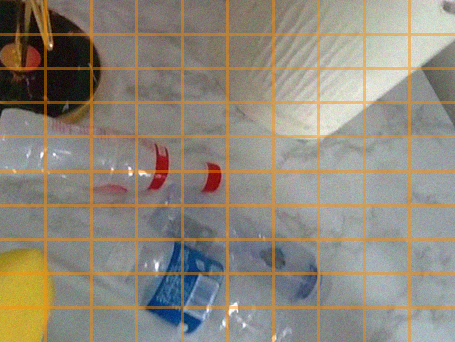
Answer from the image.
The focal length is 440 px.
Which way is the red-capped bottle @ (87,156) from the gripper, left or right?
left
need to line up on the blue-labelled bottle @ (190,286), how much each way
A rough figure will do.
left 53 millimetres / down 195 millimetres
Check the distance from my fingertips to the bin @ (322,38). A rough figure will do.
334 millimetres
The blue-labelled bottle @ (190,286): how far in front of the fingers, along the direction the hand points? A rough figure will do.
170 millimetres
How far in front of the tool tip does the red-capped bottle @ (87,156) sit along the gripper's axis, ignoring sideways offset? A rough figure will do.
238 millimetres
